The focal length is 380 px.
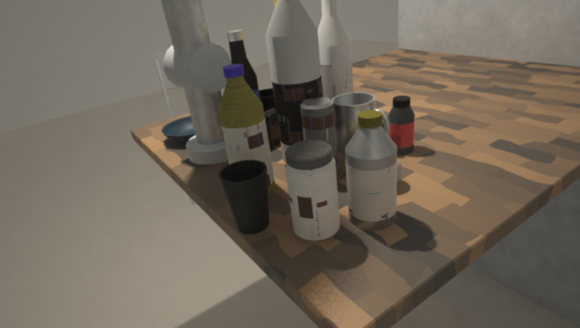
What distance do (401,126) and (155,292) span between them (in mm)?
1435

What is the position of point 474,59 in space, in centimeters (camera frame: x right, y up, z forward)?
(59.4, 33.6, 122.7)

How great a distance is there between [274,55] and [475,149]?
393 millimetres

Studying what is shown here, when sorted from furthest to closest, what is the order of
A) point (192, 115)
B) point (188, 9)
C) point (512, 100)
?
point (512, 100)
point (192, 115)
point (188, 9)

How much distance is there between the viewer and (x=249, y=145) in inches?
22.82

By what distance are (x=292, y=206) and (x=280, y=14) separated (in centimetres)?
31.4

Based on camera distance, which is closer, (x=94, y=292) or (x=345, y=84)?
(x=345, y=84)

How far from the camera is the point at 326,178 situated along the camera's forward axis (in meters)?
0.463

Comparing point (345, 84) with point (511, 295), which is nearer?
point (345, 84)

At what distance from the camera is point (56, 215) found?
7.882 feet

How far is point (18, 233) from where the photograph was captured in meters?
2.267

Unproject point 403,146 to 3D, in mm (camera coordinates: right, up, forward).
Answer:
(206, 32, 689)

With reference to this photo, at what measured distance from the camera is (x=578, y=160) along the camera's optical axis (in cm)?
60.8

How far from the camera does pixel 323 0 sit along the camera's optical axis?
2.372 ft

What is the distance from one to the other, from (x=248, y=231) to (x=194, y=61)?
32.1 cm

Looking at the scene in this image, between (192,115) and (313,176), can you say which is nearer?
(313,176)

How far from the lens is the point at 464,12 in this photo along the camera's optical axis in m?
1.243

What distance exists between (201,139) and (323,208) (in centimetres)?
37.1

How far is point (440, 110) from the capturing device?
0.871 metres

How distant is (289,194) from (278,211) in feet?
0.318

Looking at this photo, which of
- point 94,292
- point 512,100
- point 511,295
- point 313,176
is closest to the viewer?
point 313,176

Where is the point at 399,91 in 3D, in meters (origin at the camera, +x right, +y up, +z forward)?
(0.296, 0.194, 1.026)

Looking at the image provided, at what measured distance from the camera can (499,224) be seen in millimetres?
493
